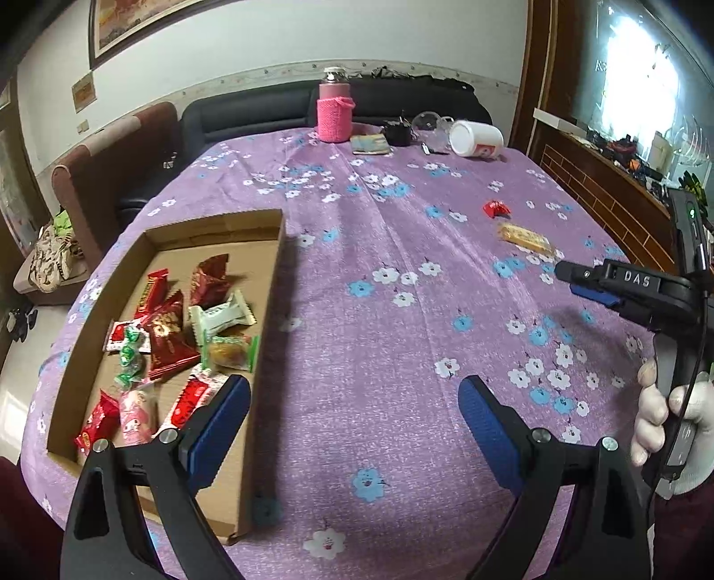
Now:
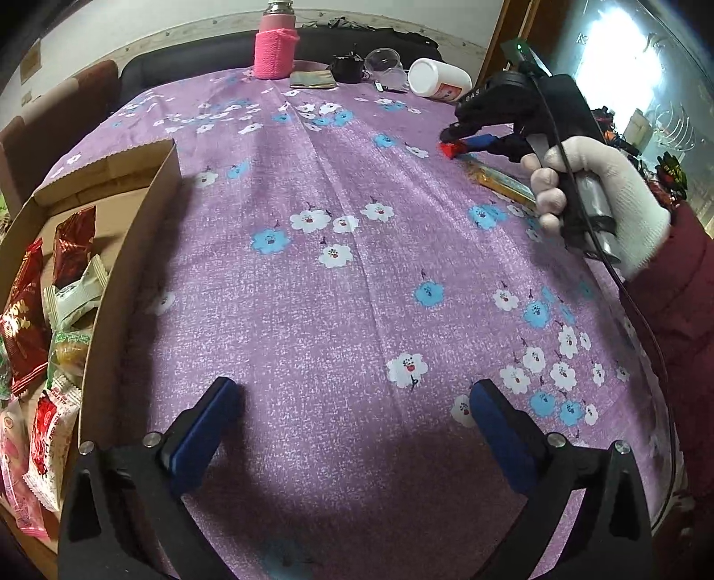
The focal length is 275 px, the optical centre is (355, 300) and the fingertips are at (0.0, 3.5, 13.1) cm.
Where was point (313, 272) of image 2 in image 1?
[390, 309]
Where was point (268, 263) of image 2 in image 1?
[362, 303]
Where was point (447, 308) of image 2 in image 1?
[474, 332]
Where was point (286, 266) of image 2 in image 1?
[373, 305]
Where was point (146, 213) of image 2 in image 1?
[275, 265]
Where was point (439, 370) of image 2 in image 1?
[467, 368]
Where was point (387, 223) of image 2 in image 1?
[436, 277]
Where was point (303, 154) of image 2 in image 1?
[375, 223]
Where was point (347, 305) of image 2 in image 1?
[411, 329]
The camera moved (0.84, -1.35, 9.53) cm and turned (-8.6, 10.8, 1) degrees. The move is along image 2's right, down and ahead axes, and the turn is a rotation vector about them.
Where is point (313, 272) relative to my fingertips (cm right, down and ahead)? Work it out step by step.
Match in image 1: (390, 309)
Lens distortion: small
With the camera's turn undone = (390, 309) rotated by (8.6, -10.8, -1) degrees = (338, 267)
Disparity in x = 338 - 313 = 25 px
Pixels from centre = 338 - 355 = -17 px
Depth = (focal length * move right - pixels from centre * move ahead) / disparity = (275 * 0.84 - (-17) * 9.53) / 25 = (231 - (-162.01)) / 25 = 393.01 / 25 = 15.7 cm
Right of the camera = (x - centre x) * depth / focal length = (313 - 355) * 15.7 / 275 = -2.4 cm
Down from the camera = (y - centre y) * depth / focal length = (272 - 300) * 15.7 / 275 = -1.6 cm
Offset = (right, down, depth) - fingertips = (-2.4, -1.6, 15.7) - (0.0, 3.5, 13.1) = (-2.4, -5.1, 2.6) cm
Would closing now pinch that exact spot? no
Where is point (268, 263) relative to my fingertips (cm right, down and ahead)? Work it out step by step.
Match in image 1: (362, 303)
Lens distortion: too large to triangulate
Estimated depth: about 15.3 cm
Right of the camera: about -5.0 cm
Down from the camera: about -2.2 cm
Offset = (right, down, depth) - fingertips = (-5.0, -2.2, 15.3) - (0.0, 3.5, 13.1) = (-5.0, -5.7, 2.2) cm
Would closing now pinch that exact spot? no
